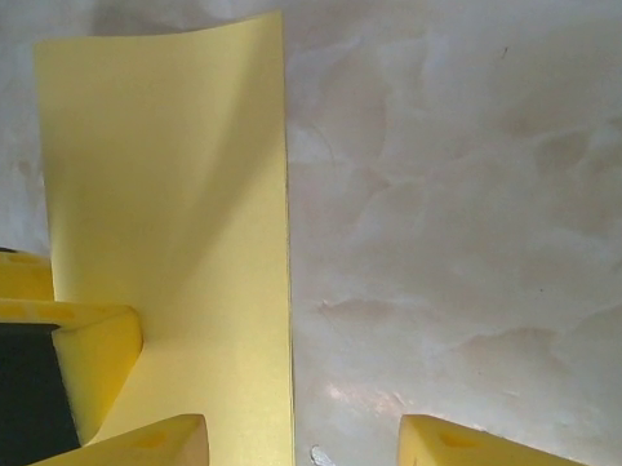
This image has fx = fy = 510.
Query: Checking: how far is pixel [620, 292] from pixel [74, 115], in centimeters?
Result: 17.8 cm.
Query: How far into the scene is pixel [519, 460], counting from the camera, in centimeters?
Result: 7.2 cm.
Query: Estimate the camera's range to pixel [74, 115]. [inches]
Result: 7.2 in.
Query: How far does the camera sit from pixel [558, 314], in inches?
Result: 4.1 in.
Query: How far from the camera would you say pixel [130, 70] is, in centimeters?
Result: 16.9 cm.
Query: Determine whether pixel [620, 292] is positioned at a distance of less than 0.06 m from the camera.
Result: No.
